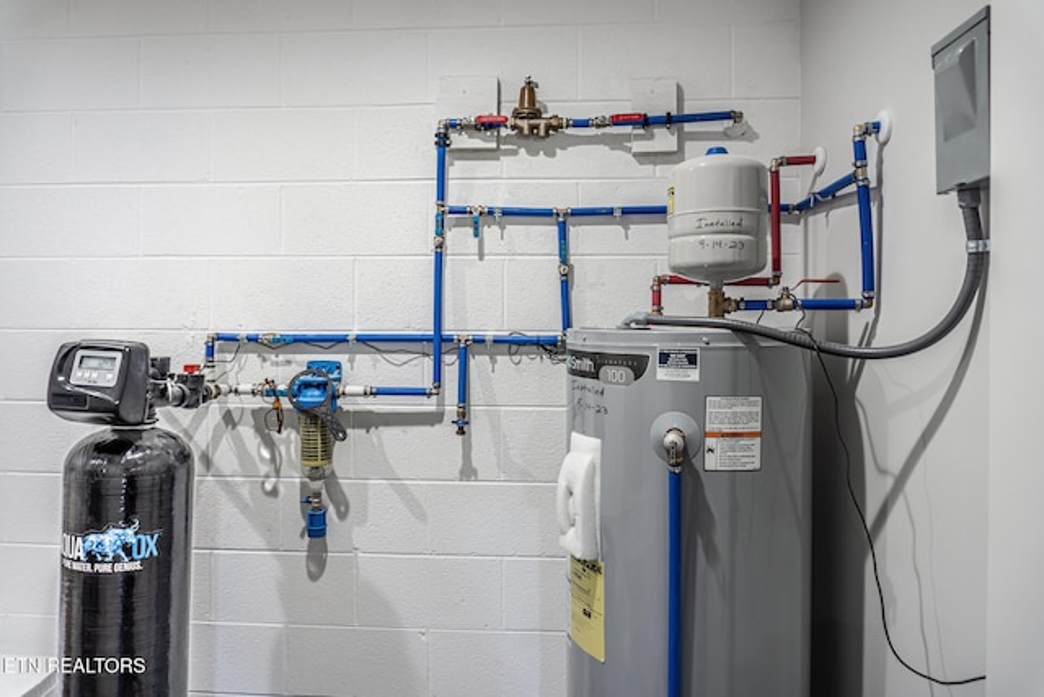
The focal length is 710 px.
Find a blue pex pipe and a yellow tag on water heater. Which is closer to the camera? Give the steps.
Blue pex pipe: pixel (323, 338), depth ~ 194.3 cm
Yellow tag on water heater: pixel (588, 606), depth ~ 148.2 cm
Compare the depths: 148.2 < 194.3
Answer: yellow tag on water heater
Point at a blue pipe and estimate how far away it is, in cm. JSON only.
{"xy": [557, 211], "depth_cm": 191.6}
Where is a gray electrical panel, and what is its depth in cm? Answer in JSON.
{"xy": [963, 105], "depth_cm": 120.2}
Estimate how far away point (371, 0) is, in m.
1.980
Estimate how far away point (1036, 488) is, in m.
1.038
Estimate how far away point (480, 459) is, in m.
1.957
